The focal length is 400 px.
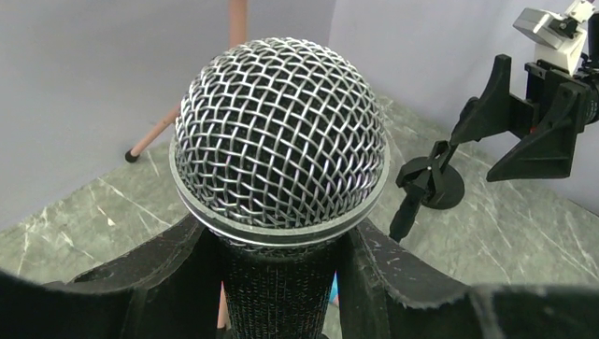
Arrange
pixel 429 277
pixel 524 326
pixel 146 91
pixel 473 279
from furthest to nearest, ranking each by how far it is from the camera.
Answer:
pixel 146 91, pixel 473 279, pixel 429 277, pixel 524 326

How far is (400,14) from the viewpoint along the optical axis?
0.821 m

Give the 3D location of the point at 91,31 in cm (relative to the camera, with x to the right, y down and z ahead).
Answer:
(-27.5, -18.2, 52.4)

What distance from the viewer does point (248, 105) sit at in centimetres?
8.2

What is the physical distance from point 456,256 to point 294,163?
618 millimetres

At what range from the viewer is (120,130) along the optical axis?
2.120ft

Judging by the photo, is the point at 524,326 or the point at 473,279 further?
the point at 473,279

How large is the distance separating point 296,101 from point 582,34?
45.3cm

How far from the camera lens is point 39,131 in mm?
543

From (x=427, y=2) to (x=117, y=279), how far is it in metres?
0.828

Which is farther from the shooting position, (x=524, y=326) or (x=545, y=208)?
(x=545, y=208)

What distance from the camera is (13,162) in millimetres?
538

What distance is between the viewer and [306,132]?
0.266ft

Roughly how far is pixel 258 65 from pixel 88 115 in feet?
1.930

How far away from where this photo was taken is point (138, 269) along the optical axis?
8.0cm

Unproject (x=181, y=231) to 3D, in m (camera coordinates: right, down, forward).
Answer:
(-0.030, 0.016, 0.103)

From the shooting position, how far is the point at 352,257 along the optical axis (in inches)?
3.61

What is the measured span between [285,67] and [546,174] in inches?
17.48

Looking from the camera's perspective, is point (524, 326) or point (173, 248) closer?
point (524, 326)

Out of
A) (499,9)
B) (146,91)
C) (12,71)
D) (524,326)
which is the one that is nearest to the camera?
(524,326)

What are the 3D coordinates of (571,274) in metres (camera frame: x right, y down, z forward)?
(0.429, 0.165, 0.633)

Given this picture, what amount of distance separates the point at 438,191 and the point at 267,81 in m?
0.383

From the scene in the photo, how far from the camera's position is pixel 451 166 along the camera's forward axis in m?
0.746
